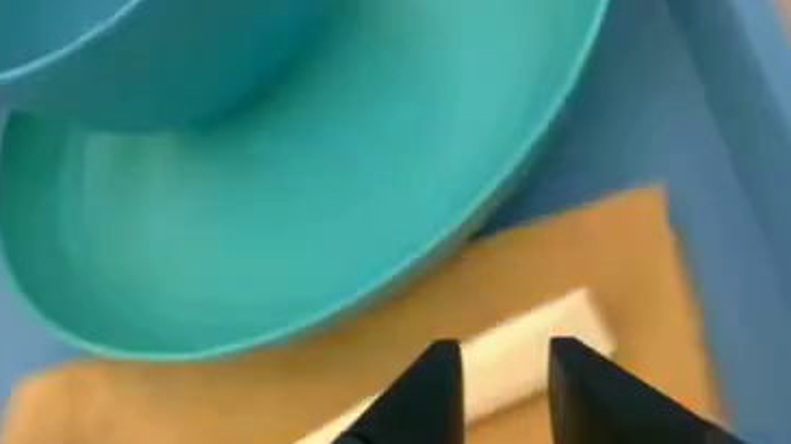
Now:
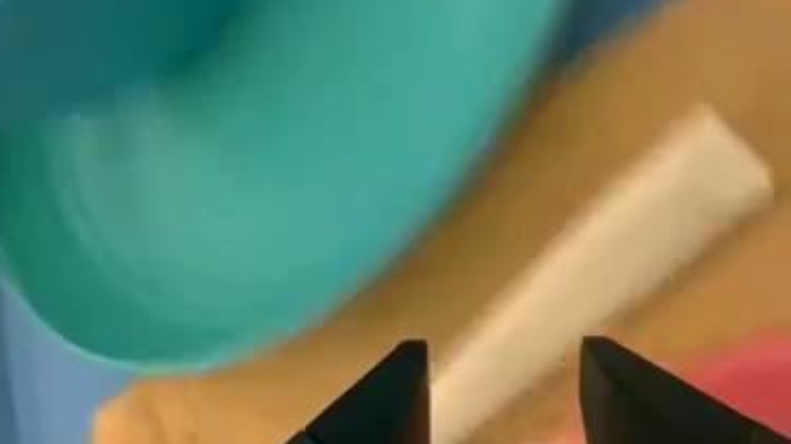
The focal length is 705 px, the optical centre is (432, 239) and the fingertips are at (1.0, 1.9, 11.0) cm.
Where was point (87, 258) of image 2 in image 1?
[64, 247]
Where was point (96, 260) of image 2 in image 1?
[70, 251]
